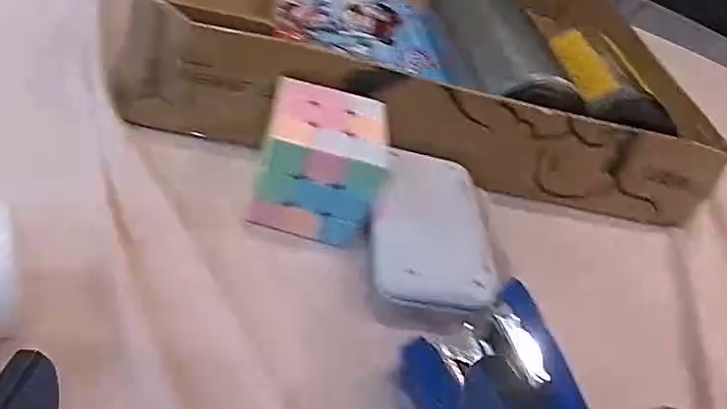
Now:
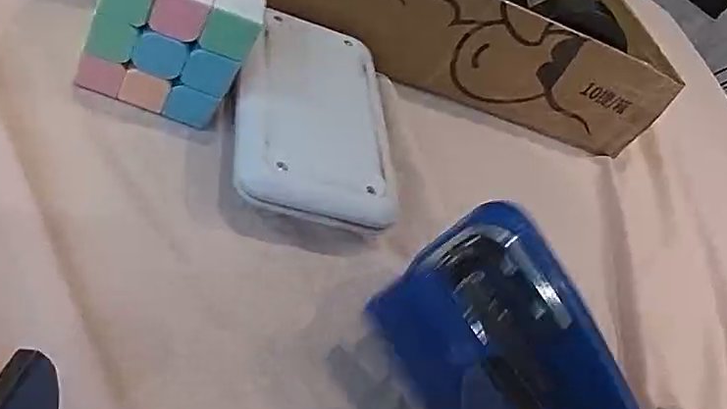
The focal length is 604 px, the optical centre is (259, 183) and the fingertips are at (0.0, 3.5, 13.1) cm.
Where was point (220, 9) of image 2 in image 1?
[355, 159]
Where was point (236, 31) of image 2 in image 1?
[369, 175]
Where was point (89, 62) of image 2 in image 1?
[259, 204]
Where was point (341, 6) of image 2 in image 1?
[442, 138]
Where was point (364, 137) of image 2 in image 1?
[469, 242]
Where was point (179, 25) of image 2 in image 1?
[325, 173]
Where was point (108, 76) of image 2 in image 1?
[273, 214]
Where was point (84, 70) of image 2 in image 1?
[255, 210]
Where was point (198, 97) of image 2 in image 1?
[343, 224]
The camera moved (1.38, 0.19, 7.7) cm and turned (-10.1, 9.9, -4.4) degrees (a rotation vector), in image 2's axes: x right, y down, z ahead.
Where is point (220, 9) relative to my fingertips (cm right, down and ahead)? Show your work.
Same point in image 1: (355, 159)
Lens distortion: too large to triangulate
Estimated depth ≈ 20.5 cm
Right of the camera ≈ -1.4 cm
Down from the camera ≈ -6.1 cm
From the fingertips = (right, down, depth) - fingertips = (-1.4, -6.1, 20.5) - (0.0, 3.5, 13.1) = (-1.4, -9.6, 7.4) cm
Between the fingers? no
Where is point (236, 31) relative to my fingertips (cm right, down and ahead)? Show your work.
Same point in image 1: (369, 175)
Lens distortion: too large to triangulate
Estimated depth ≈ 21.1 cm
Right of the camera = (x - centre x) * depth / focal length = (236 - 259) * 21.1 / 604 = -0.8 cm
Down from the camera = (y - centre y) * depth / focal length = (31 - 183) * 21.1 / 604 = -5.3 cm
From the fingertips = (right, down, depth) - fingertips = (-0.8, -5.3, 21.1) - (0.0, 3.5, 13.1) = (-0.8, -8.8, 8.0) cm
Between the fingers? no
